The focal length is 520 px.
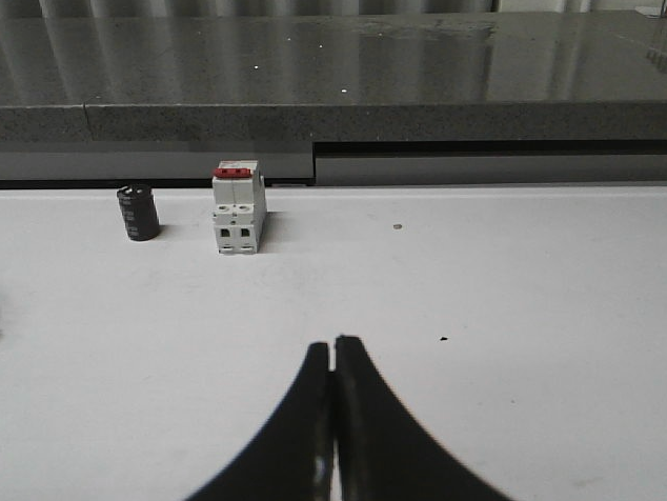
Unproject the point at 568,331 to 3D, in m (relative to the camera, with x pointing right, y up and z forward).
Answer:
(0.168, -0.057, 0.376)

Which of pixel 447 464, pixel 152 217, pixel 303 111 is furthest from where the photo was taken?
pixel 303 111

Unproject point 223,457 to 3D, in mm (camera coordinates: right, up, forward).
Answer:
(-61, -114, 292)

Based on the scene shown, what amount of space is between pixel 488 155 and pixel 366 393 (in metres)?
0.521

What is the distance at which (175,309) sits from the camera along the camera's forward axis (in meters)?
0.400

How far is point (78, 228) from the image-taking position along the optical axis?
1.660 ft

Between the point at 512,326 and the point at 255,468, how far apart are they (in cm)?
34.2

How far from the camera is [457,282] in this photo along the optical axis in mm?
426

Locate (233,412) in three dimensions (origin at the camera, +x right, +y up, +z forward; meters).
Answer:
(-0.061, -0.098, 0.318)

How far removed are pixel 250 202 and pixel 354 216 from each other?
0.381 ft

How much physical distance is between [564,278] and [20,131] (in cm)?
54.1

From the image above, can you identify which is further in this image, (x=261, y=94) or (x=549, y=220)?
(x=261, y=94)

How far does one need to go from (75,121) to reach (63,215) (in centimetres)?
9.5

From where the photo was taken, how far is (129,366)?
0.350 metres

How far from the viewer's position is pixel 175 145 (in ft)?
1.801

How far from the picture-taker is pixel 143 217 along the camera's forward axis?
476 millimetres

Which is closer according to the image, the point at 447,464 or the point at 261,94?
the point at 447,464

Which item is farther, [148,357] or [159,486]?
[148,357]

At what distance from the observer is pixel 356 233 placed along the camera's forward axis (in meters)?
0.496

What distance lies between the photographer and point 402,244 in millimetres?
477

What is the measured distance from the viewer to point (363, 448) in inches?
2.88

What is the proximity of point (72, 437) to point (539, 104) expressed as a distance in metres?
0.481

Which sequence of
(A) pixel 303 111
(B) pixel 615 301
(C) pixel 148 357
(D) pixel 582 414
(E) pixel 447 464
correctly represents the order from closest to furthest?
(E) pixel 447 464
(D) pixel 582 414
(C) pixel 148 357
(B) pixel 615 301
(A) pixel 303 111
